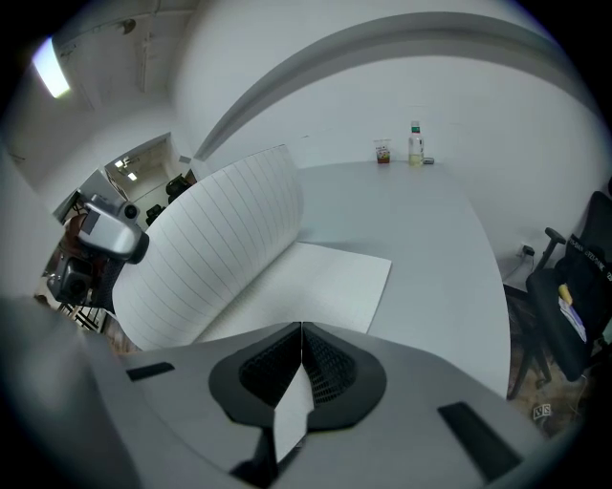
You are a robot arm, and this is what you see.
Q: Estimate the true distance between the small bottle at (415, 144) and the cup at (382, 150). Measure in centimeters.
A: 16.8cm.
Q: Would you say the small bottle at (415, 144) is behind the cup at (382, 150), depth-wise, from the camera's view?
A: No.
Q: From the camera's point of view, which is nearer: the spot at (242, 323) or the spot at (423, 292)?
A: The spot at (423, 292).
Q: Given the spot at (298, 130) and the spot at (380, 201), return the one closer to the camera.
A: The spot at (380, 201).
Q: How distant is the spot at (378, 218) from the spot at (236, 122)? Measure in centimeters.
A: 174.5cm.
